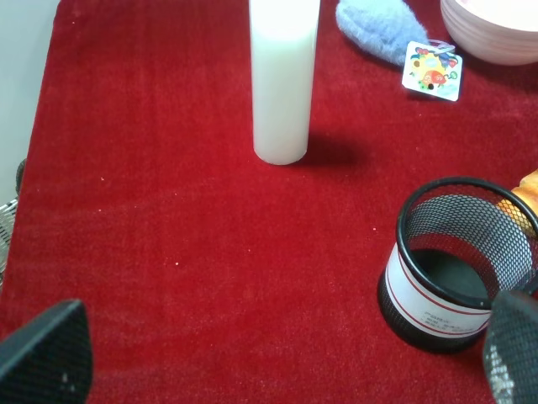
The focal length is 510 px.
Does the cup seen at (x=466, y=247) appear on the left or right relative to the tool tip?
right

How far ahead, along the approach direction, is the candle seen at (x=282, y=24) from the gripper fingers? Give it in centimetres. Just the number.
25.5

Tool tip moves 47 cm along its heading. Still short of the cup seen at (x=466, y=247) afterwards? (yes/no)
no

